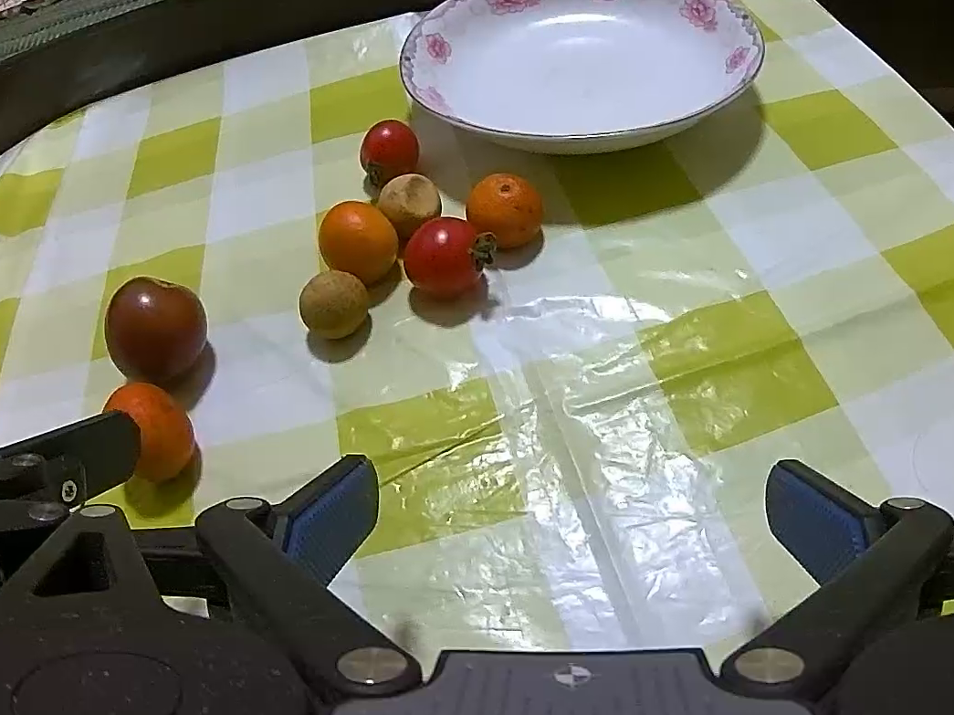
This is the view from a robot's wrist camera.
Query: Which way must the glossy green-and-white checked plastic cloth at (x=812, y=278) move to be centred horizontally in the photo, right or left?
Result: Left
Query: relative to the camera, is the red tomato at (x=447, y=257) farther or closer than the white floral bowl at (x=574, y=56)?
Result: Closer
Query: Where the red tomato at (x=447, y=257) is the reference, is the glossy green-and-white checked plastic cloth at (x=812, y=278) right or left of it in the photo?
Result: Right
Query: In the frame, which way do you look from the red tomato at (x=447, y=257) to find the white floral bowl at (x=574, y=56): down or up?
Result: Up
Query: Measured from the camera, is the brown round fruit at (x=153, y=320) farther or closer than the white floral bowl at (x=574, y=56)?
Result: Closer
